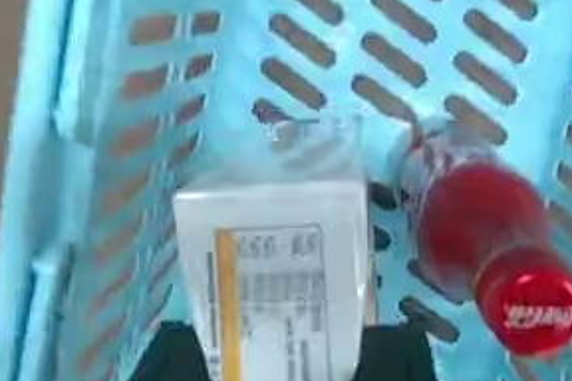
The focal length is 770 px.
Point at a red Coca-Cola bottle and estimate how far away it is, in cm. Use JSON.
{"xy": [475, 213], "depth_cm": 25.9}
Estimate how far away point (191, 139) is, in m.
0.356
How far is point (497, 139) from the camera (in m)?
0.394
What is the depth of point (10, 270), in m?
0.215
